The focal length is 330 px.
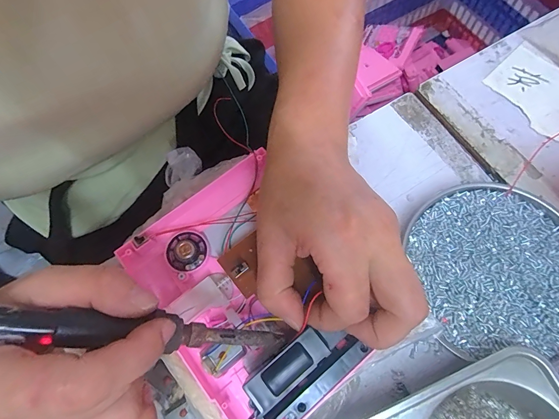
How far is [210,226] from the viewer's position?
25.5cm

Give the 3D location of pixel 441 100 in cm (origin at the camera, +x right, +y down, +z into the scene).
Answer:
(15.5, -10.5, 31.2)

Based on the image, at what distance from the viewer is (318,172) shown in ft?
0.62

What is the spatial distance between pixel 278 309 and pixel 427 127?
22.9 cm

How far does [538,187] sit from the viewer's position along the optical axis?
27.4 cm

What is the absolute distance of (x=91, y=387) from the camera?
128 mm

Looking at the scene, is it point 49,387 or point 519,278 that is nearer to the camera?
point 49,387

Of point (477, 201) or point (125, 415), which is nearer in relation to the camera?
point (125, 415)

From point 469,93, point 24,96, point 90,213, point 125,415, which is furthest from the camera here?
point 90,213

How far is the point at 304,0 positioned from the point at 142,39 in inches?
5.05

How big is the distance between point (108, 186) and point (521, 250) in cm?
37.3

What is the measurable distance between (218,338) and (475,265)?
20.0 centimetres

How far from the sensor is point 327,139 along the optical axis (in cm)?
21.4

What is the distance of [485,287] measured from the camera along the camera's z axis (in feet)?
0.81

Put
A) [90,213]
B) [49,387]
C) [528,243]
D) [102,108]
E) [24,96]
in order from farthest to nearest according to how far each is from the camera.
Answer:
[90,213] → [528,243] → [102,108] → [24,96] → [49,387]

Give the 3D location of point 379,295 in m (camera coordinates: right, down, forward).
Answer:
(0.052, 0.044, 0.170)

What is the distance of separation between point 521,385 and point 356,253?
0.15m

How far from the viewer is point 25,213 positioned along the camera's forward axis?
1.256 ft

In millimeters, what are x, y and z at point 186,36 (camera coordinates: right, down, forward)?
(-62, -116, 227)

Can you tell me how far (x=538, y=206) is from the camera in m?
0.25

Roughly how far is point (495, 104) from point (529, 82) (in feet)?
0.15

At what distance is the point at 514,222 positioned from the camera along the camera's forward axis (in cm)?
25.4

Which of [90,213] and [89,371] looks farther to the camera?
[90,213]
